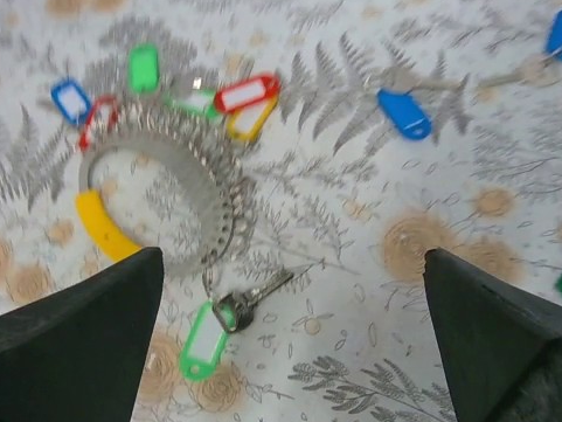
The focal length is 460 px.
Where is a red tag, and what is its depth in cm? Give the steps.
Location: (252, 90)
Endpoints: (215, 105), (277, 81)
Apparent size = √((277 − 215)² + (105 − 81)²) = 66 px
Physical size ≈ 4.8 cm
Distance = focal length × physical size ÷ apparent size = 460 × 4.8 ÷ 66 = 33.5 cm
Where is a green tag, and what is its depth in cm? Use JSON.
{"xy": [201, 353], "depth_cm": 26.7}
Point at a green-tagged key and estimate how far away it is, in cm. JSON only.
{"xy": [144, 57], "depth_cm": 35.7}
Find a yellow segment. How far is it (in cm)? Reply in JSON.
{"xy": [108, 236], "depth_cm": 30.1}
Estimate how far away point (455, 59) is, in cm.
32.1
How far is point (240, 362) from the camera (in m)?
0.26
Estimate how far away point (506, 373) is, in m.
0.09
